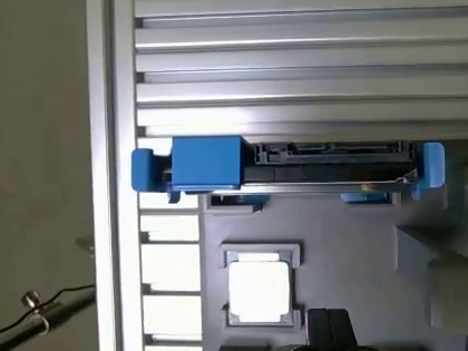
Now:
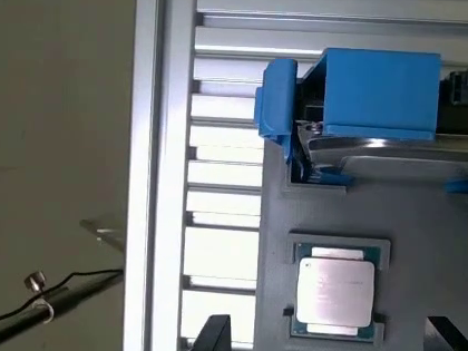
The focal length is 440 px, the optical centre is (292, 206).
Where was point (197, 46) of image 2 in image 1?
[139, 99]
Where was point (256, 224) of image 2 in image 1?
[197, 238]
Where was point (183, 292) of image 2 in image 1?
[143, 297]
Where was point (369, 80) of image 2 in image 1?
[197, 156]
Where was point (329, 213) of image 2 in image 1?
[252, 226]
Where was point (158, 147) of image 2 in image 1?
[115, 182]
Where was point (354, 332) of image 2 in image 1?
[278, 319]
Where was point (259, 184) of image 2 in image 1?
[196, 206]
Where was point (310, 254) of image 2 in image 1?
[237, 260]
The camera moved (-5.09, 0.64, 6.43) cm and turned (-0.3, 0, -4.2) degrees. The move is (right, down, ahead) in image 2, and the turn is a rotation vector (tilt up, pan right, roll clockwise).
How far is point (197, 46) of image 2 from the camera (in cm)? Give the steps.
Match in image 1: (139, 99)
Lens distortion: small
Corrected for the turn = (139, 99) rotated by (0.3, 0, 4.2) degrees = (147, 86)
Shift in x = 147 − 197 = -50 px
Pixels from centre = 147 − 292 = -145 px
Depth = (focal length × move right − pixels from centre × move ahead) / shift = (440 × (-5.09) − (-145) × 6.43) / (-50) = (-2239.6 − (-932.35)) / (-50) = -1307.25 / (-50) = 26.1 cm
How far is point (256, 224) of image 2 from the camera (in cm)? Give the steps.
Match in image 1: (197, 238)
Lens distortion: small
Corrected for the turn = (197, 238) rotated by (0.3, 0, 4.2) degrees = (195, 229)
Shift in x = 195 − 256 = -61 px
Pixels from centre = 195 − 292 = -97 px
Depth = (focal length × move right − pixels from centre × move ahead) / shift = (440 × (-5.09) − (-97) × 6.43) / (-61) = (-2239.6 − (-623.71)) / (-61) = -1615.89 / (-61) = 26.5 cm
